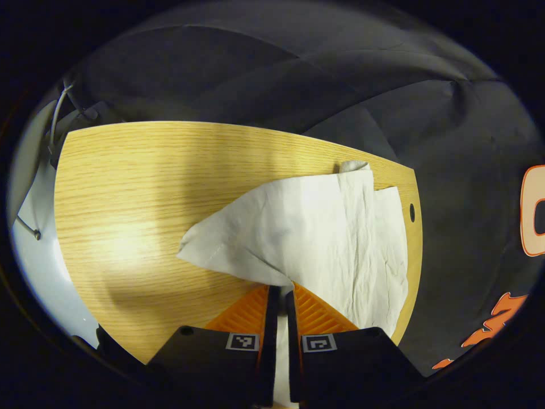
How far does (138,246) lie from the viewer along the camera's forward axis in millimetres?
107

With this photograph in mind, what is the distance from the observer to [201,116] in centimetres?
55.4

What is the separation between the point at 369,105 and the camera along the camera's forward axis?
41.1 centimetres

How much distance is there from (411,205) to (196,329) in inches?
21.77

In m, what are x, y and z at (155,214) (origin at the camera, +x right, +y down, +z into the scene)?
(-0.090, 0.008, 0.118)

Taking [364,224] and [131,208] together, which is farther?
[364,224]

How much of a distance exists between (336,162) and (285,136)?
0.285 feet

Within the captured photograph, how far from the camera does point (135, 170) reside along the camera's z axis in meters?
0.113

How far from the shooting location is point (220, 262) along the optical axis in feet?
0.430

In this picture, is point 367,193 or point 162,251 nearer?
point 162,251

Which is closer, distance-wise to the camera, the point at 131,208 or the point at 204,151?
the point at 131,208

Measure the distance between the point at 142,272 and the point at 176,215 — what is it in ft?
0.199

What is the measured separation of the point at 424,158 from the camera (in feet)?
1.375

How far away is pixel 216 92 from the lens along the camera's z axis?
0.429 meters

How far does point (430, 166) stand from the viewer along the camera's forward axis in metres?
0.414

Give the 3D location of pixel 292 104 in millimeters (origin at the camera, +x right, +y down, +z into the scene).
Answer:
(55, -350, 477)

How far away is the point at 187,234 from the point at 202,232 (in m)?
0.012

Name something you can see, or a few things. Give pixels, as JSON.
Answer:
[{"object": "wooden worktop", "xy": [123, 205]}]
